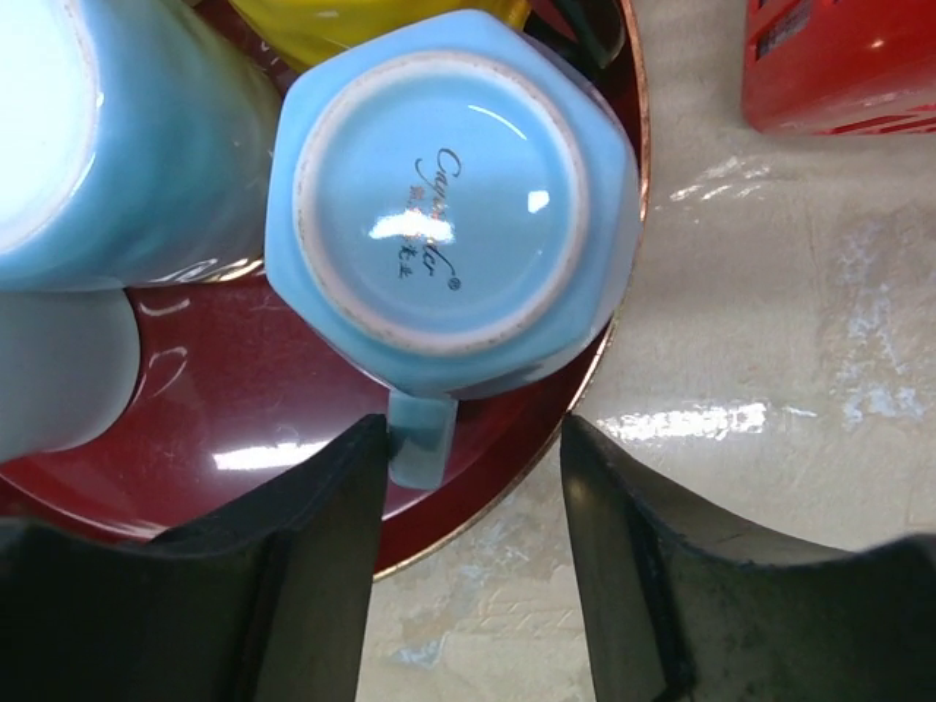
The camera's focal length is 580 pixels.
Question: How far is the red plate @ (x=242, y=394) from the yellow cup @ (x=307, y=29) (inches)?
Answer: About 5 inches

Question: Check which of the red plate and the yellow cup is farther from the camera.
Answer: The red plate

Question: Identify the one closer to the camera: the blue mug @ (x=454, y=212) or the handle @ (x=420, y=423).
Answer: The blue mug

